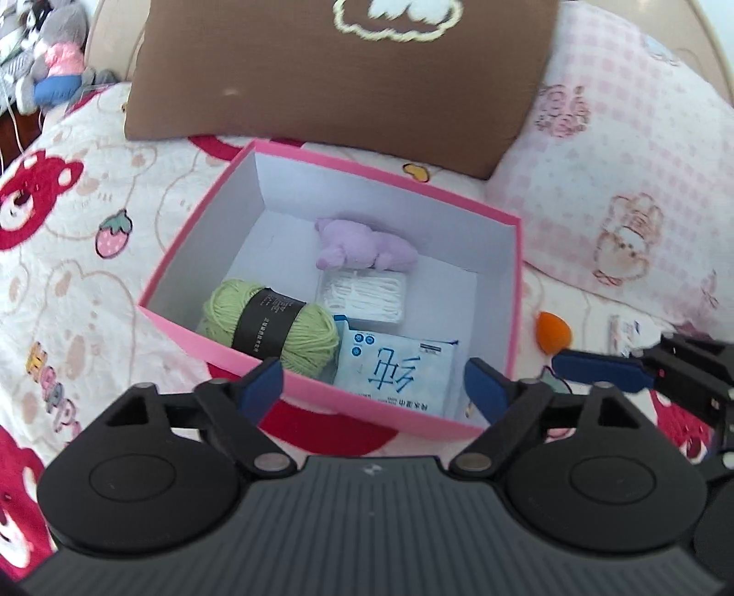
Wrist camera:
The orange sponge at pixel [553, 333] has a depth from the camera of 34 centimetres.
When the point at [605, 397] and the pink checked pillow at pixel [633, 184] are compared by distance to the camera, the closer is the point at [605, 397].
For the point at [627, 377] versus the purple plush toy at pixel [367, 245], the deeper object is the purple plush toy at pixel [367, 245].
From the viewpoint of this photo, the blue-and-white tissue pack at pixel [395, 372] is 31 centimetres away.
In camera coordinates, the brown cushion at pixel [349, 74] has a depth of 37 centimetres.
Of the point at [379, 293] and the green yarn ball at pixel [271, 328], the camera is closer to the green yarn ball at pixel [271, 328].
